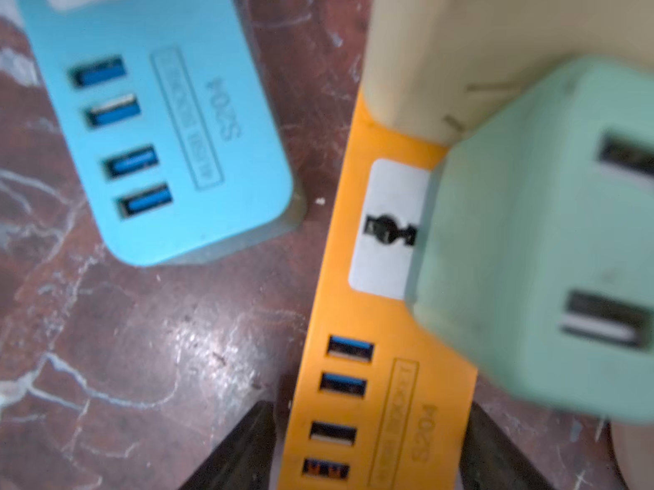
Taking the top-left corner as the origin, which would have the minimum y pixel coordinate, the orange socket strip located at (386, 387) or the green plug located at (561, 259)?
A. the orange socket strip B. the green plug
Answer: B
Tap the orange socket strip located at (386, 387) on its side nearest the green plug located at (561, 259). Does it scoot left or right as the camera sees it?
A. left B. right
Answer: A
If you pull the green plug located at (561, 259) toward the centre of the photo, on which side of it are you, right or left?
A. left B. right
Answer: A
